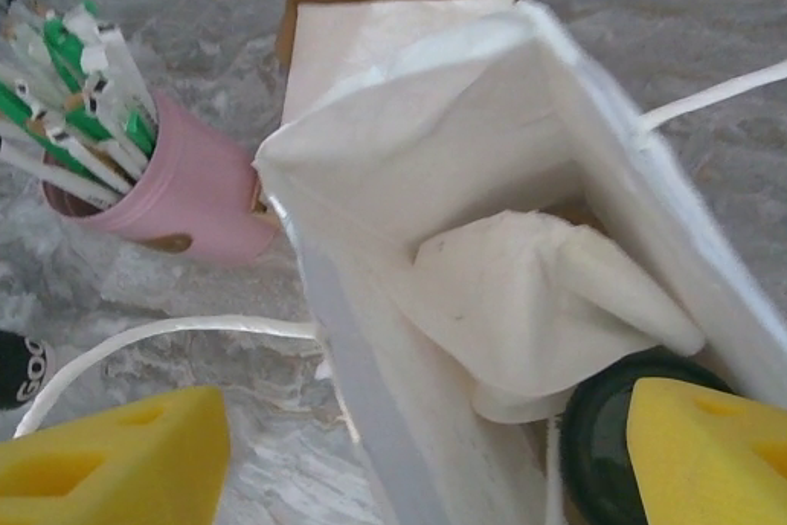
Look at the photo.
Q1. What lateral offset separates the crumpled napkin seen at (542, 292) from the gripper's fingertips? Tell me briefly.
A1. From here, 57 millimetres to the right.

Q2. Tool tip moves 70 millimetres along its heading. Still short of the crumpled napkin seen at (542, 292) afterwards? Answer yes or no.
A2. yes

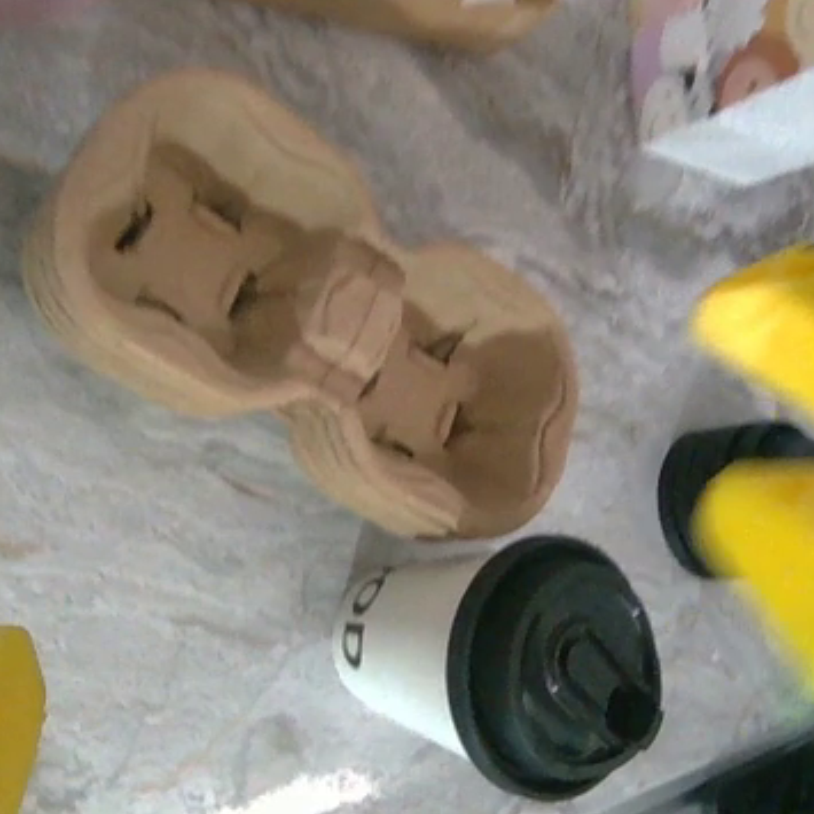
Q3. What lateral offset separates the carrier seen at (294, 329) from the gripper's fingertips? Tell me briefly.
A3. From here, 50 millimetres to the left.

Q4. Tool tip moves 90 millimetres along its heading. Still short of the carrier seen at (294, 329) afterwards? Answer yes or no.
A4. yes

